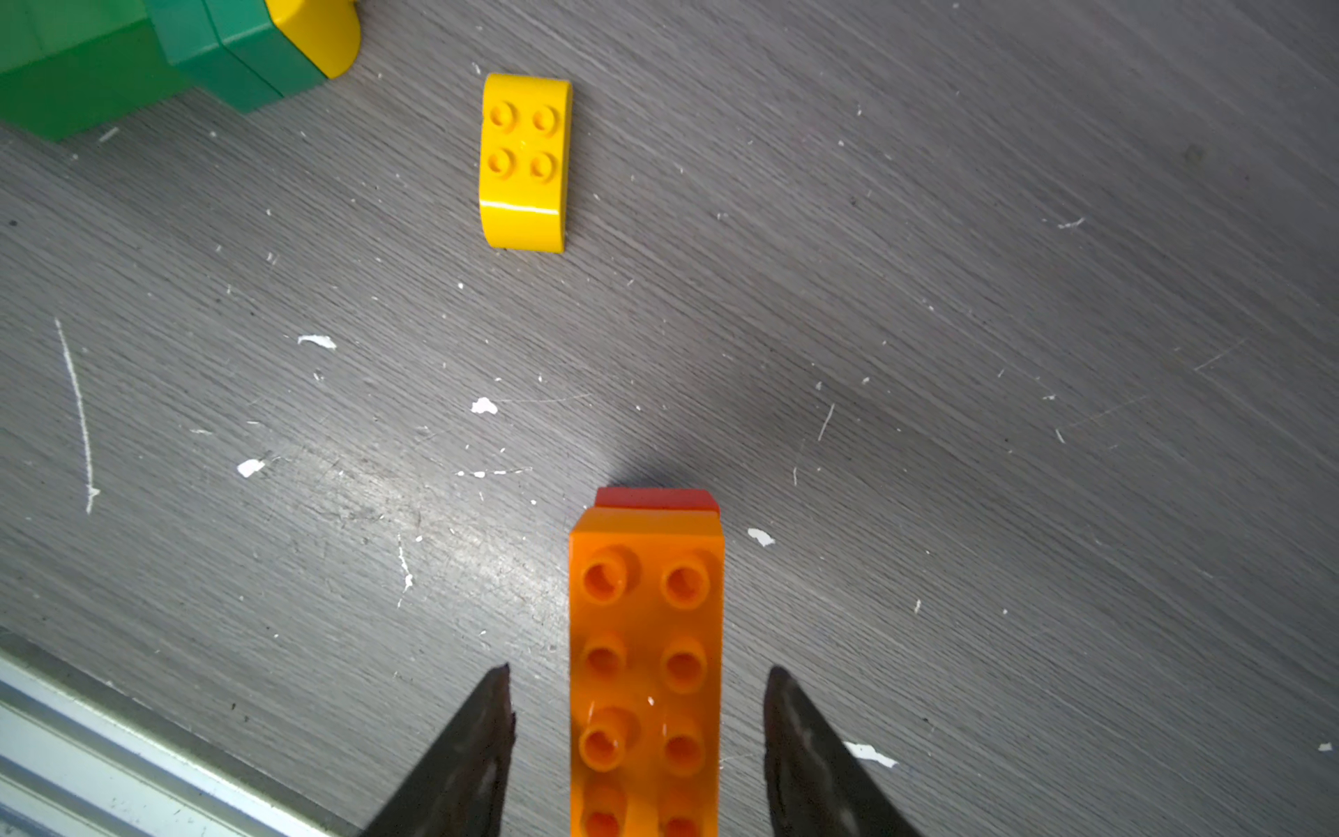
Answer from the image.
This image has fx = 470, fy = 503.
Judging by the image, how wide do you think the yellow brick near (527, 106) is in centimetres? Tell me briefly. Close to 3.2 centimetres.
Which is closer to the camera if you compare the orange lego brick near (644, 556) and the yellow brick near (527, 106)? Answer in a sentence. That would be the orange lego brick.
